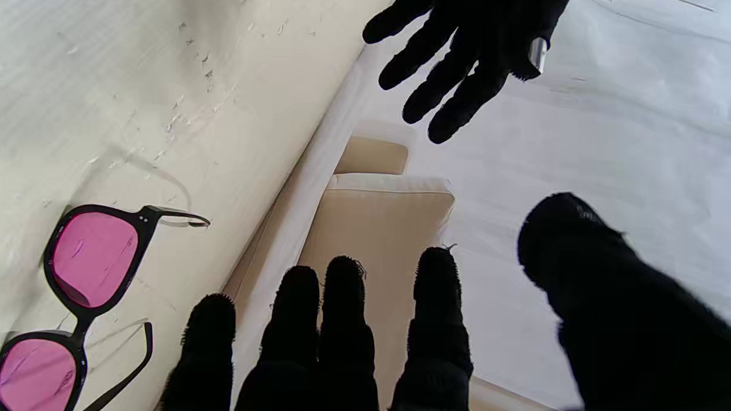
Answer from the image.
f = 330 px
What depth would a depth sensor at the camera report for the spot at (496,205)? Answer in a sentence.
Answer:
The spot at (496,205) lies at roughly 57.2 centimeters from the camera.
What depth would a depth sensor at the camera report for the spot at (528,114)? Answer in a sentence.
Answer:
The spot at (528,114) lies at roughly 64.7 centimeters from the camera.
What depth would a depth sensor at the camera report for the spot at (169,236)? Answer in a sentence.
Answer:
The spot at (169,236) lies at roughly 25.8 centimeters from the camera.
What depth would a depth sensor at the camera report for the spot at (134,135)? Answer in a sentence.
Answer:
The spot at (134,135) lies at roughly 18.3 centimeters from the camera.
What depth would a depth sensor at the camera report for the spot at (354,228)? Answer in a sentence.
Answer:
The spot at (354,228) lies at roughly 55.0 centimeters from the camera.
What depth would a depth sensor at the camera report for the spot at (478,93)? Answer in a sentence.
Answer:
The spot at (478,93) lies at roughly 22.2 centimeters from the camera.
